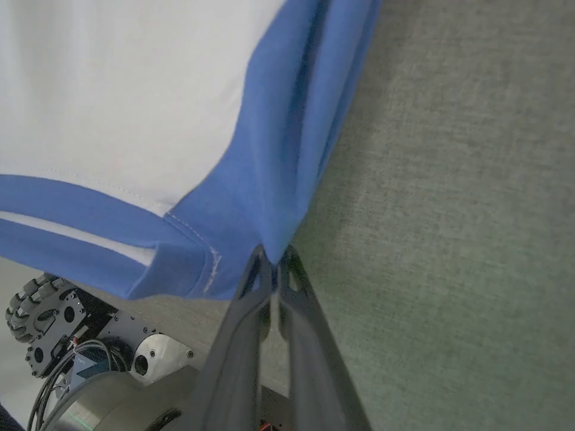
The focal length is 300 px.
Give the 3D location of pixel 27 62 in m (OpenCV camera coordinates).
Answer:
(-0.148, -0.088, 0.157)

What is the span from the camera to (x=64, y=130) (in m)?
0.16

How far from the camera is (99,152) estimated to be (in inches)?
6.20

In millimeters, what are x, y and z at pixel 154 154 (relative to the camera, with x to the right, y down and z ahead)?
(-67, -31, 146)

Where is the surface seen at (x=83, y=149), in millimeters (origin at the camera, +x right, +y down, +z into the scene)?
(-115, -37, 160)

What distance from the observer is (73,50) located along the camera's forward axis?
0.484 feet

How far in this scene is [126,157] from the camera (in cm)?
15.2

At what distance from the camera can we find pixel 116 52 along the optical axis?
0.468ft

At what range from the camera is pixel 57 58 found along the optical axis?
0.15 meters

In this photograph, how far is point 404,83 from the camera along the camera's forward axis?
0.09 m

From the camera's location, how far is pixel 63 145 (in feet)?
0.54

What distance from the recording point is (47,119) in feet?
0.54

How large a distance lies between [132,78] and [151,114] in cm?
2.1
